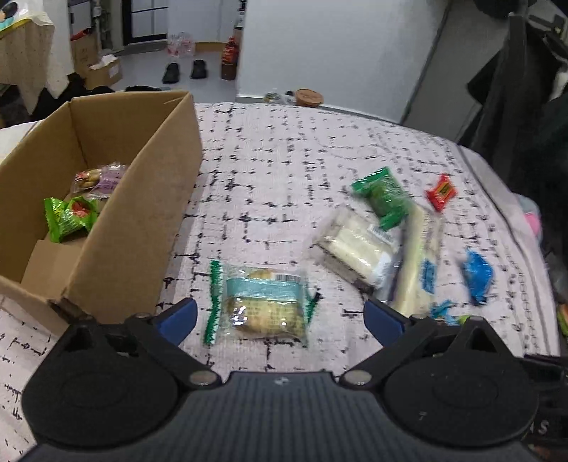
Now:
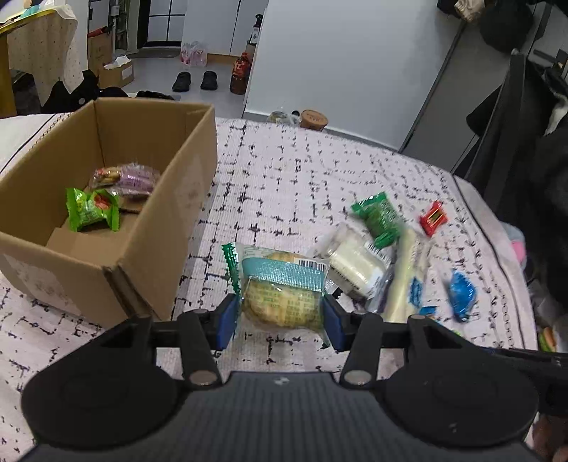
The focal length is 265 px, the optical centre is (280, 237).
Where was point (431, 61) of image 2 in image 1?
[424, 31]
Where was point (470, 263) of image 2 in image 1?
[483, 239]
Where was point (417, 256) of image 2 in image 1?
[428, 236]
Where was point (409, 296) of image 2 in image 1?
[421, 282]
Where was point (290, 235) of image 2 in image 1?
[285, 222]
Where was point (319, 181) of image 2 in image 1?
[314, 160]
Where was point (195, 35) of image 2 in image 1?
[180, 26]
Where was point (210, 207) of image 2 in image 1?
[196, 199]
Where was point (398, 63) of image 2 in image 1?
[391, 35]
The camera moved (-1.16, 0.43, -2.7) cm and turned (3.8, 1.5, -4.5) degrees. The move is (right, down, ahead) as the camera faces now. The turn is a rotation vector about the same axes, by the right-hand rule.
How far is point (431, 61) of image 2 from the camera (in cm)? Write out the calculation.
In image 1: (424, 31)
Lens distortion: too large to triangulate
Depth by eye ≈ 96.0 cm
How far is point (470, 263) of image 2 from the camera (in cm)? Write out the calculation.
In image 1: (483, 239)
Lens distortion: too large to triangulate
Depth by eye ≈ 29.4 cm
